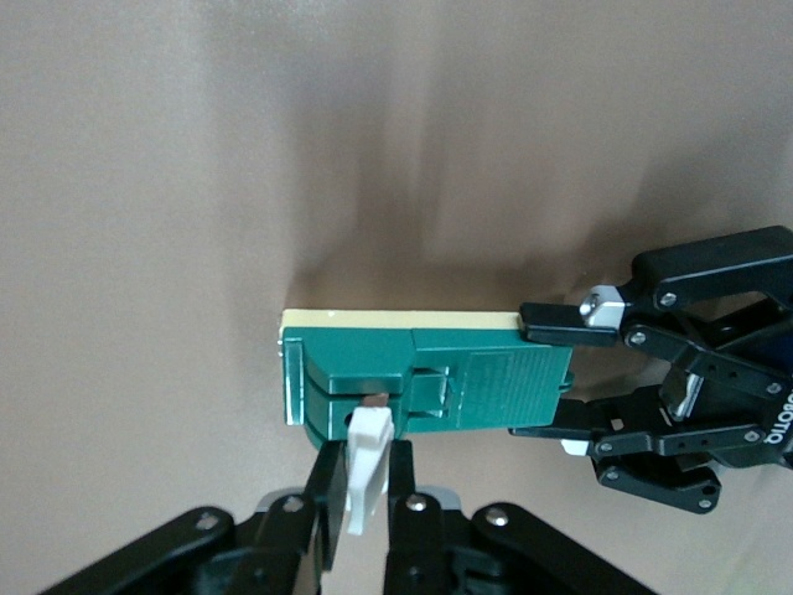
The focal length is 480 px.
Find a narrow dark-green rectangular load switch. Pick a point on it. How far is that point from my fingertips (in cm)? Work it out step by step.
Where the fingertips would meet: pixel (367, 474), depth ≈ 16.4 cm
Narrow dark-green rectangular load switch: pixel (452, 371), depth ≈ 18.8 cm
Ahead = object depth - fingertip depth = 18.8 - 16.4 = 2.4 cm
Right of the fingertips ≈ 3.2 cm
Down from the fingertips ≈ -3.2 cm
Straight-line distance = √(ahead² + right² + down²) = √(2.4² + 3.2² + (-3.2)²) = 5.1 cm
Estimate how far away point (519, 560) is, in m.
0.097
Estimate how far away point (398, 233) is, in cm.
18.9
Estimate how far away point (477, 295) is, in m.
0.206
